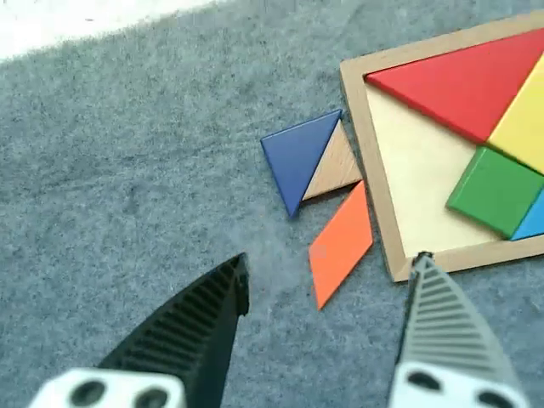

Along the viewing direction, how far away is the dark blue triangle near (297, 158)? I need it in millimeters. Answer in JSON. {"answer_mm": 206}
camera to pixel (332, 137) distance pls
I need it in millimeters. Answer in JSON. {"answer_mm": 204}
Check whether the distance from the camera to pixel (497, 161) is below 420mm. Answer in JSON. {"answer": true}
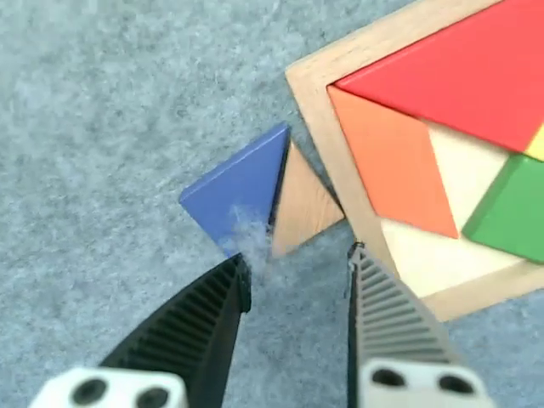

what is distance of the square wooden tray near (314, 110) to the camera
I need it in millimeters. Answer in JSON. {"answer_mm": 124}
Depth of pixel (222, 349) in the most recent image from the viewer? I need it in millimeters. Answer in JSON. {"answer_mm": 102}
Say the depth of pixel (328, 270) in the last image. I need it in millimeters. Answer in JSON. {"answer_mm": 162}
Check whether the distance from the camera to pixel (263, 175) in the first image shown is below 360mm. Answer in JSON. {"answer": true}
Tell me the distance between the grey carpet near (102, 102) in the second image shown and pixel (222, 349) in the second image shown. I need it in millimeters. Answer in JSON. {"answer_mm": 91}
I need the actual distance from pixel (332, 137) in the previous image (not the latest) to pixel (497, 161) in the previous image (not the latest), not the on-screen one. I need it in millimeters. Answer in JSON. {"answer_mm": 84}
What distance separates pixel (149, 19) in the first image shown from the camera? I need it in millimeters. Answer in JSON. {"answer_mm": 221}
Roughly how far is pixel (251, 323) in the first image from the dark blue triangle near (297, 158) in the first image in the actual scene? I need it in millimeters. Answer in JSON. {"answer_mm": 100}
